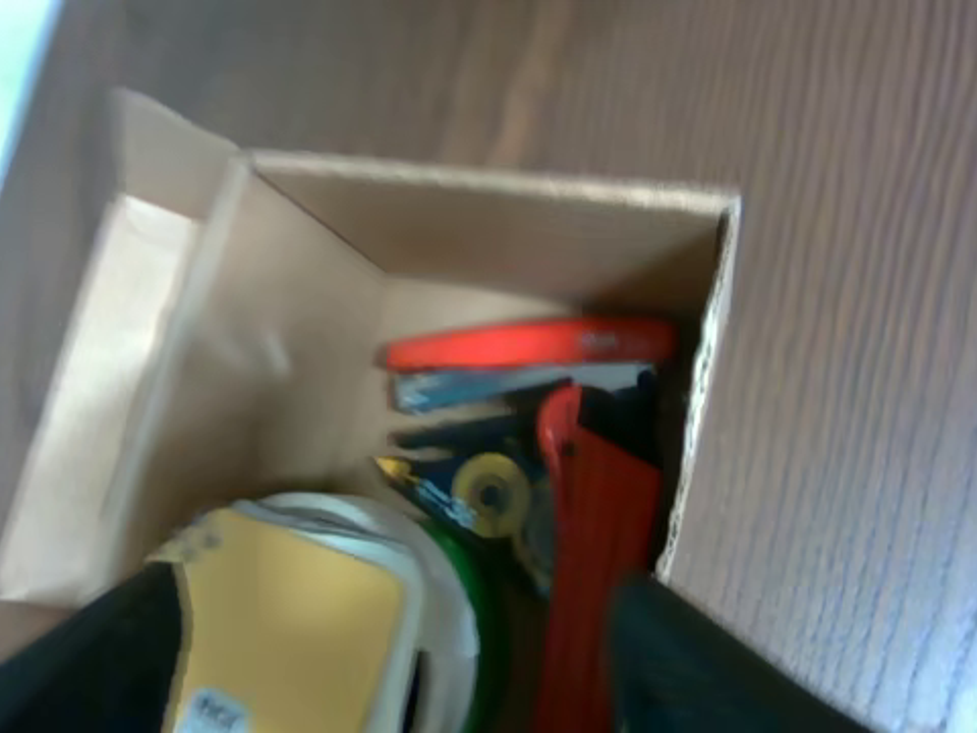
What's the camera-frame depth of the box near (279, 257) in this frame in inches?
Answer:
8.6 inches
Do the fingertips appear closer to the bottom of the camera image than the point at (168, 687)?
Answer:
no
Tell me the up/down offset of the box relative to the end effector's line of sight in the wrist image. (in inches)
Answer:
0.3 inches up
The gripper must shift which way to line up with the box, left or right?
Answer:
left
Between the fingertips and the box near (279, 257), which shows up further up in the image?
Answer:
the box near (279, 257)
